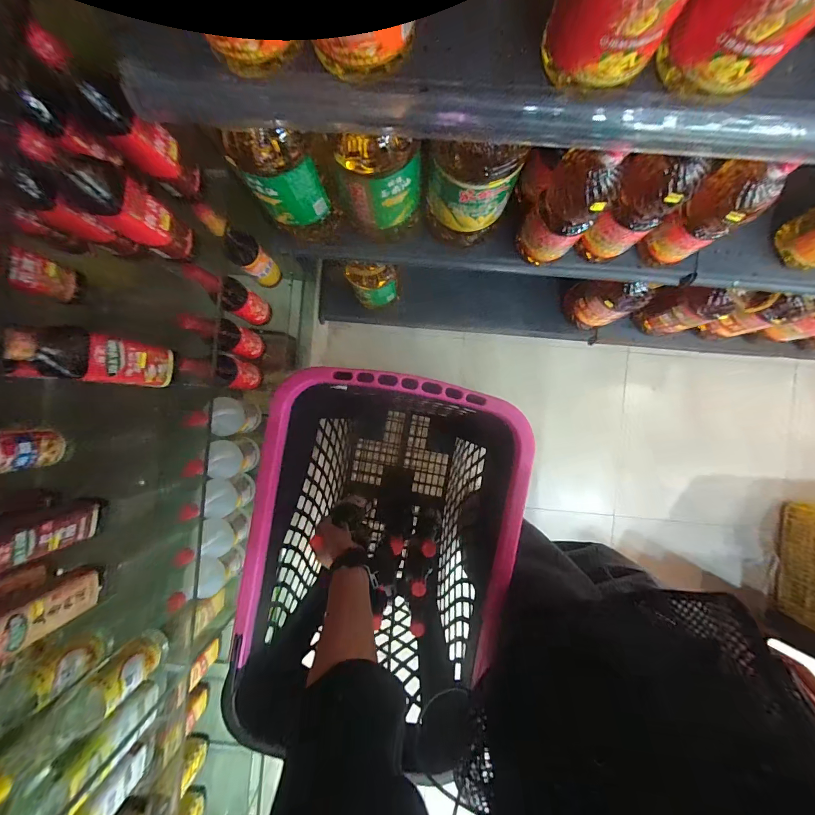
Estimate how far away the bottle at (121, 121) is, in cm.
46.2
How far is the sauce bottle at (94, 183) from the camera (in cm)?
47.2
